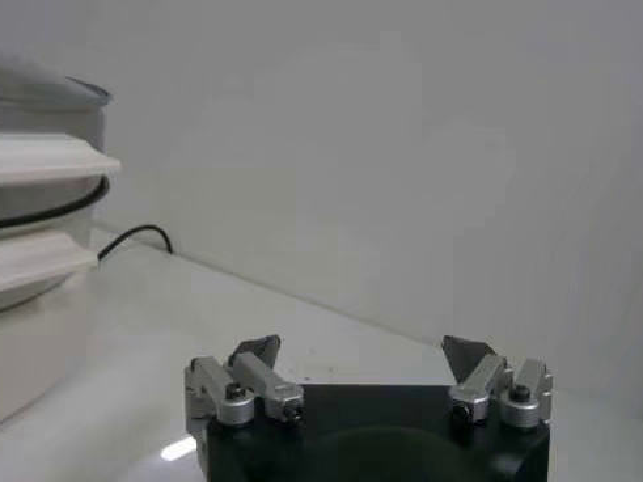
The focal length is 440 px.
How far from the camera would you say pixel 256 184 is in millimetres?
562

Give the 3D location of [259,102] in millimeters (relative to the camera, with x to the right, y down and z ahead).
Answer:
(-74, -169, 536)

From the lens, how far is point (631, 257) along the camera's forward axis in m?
0.427

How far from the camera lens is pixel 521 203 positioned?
0.454 meters

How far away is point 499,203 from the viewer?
462mm

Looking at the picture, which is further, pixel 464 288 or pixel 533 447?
pixel 464 288

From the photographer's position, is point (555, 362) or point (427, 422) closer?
point (427, 422)

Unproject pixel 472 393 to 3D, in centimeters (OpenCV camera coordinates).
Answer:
(5.3, 5.4, 15.0)

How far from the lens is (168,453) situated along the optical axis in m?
0.273

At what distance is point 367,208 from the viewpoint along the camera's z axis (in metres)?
0.516

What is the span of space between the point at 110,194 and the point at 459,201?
0.493 metres

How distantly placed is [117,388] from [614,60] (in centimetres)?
52.9

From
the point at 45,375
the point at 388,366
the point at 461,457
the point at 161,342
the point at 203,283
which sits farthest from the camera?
the point at 203,283

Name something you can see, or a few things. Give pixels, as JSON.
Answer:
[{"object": "thin black cord", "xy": [147, 227]}]

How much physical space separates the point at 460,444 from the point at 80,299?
1.026ft

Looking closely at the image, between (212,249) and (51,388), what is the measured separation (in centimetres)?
29.5

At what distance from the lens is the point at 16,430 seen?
29.5 centimetres

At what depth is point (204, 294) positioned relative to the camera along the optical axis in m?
0.533
